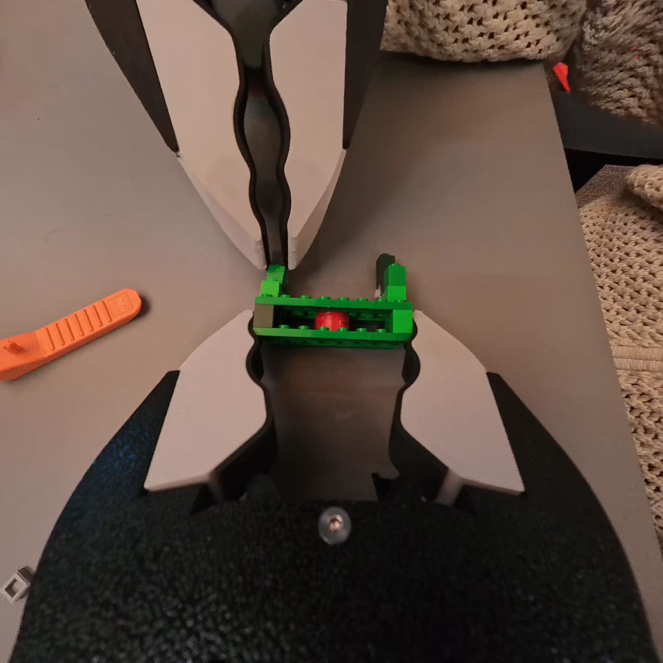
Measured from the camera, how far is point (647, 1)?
0.580ft

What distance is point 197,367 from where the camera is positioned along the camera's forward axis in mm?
90

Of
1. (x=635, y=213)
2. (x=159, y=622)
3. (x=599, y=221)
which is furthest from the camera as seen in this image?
(x=599, y=221)

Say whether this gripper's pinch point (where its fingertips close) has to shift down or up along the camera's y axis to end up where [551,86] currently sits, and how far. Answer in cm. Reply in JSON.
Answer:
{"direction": "up", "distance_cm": 45.0}

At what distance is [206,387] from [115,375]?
8.5cm

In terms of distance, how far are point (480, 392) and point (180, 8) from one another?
147mm

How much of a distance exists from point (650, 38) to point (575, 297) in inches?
7.87

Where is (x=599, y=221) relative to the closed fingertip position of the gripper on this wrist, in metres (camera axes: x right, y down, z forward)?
(0.239, -0.089, 0.105)

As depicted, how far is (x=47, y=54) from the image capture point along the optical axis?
188 millimetres

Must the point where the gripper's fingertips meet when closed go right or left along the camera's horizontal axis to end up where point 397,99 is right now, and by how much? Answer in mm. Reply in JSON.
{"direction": "right", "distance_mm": 44}

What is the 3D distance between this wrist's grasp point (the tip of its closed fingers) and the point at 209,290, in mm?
67

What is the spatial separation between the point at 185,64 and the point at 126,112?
133 millimetres

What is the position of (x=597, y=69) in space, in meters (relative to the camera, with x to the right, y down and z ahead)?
(0.207, -0.204, 0.216)

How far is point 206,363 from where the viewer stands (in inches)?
3.62

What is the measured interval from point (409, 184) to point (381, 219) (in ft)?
0.103

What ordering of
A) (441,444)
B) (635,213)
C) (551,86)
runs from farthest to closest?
1. (551,86)
2. (635,213)
3. (441,444)

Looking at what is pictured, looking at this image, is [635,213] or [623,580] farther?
[635,213]

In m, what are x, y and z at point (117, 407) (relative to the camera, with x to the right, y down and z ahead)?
(-0.101, 0.036, 0.131)

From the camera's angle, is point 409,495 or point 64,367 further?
point 64,367

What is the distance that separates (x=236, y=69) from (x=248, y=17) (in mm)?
27

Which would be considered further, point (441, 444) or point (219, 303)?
point (219, 303)

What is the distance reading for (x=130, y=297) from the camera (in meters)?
0.140

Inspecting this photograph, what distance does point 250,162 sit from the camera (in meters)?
0.106

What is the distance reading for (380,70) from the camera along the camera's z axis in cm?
19.6

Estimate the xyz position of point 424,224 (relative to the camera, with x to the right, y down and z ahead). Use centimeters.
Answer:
(5.5, -6.3, 16.4)

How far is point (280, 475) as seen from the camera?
0.126m

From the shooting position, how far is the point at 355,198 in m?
0.167
